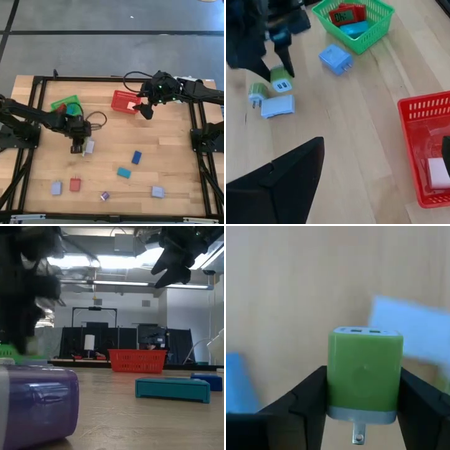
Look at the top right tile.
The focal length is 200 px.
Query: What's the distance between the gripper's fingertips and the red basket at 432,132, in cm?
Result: 24.8 cm
